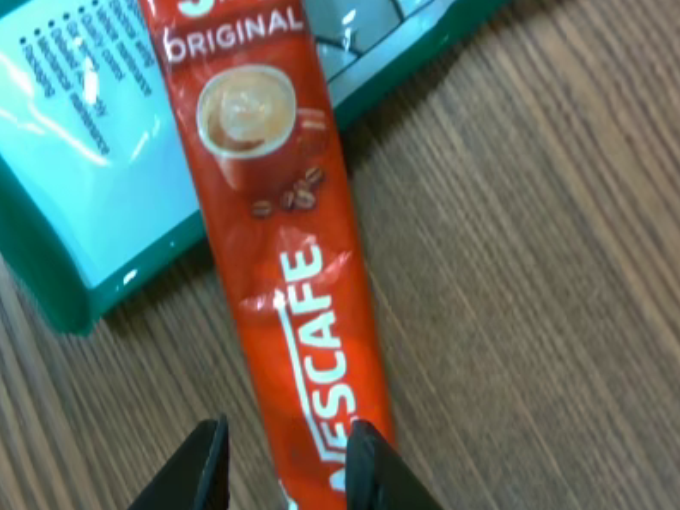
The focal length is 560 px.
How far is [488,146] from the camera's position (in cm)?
12.3

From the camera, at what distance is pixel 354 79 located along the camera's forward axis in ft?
0.352

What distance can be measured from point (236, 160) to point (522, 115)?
0.064m

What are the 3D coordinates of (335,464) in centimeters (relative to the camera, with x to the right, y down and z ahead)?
(-0.1, 4.0, 10.7)

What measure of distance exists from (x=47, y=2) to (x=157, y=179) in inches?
1.81

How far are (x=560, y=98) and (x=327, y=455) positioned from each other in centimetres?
8.9

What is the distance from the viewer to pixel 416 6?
10.6cm

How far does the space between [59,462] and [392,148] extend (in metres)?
0.102

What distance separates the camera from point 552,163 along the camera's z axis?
12.3cm

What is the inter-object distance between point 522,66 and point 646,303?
0.056 metres

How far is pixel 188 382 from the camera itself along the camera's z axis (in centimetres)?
12.1

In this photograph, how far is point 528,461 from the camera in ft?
0.393

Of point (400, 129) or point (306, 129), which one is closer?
point (306, 129)

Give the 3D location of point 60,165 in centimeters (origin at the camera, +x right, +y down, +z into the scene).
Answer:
(-5.8, -1.9, 11.1)

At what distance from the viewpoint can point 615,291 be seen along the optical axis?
0.121 metres

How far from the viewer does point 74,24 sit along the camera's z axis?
0.111m

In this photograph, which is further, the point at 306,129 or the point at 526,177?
the point at 526,177

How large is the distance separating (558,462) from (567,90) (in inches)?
3.09

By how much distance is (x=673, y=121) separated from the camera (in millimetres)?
123

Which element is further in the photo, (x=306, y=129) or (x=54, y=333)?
(x=54, y=333)

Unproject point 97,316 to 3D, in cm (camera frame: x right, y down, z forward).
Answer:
(-5.2, 1.3, 11.5)
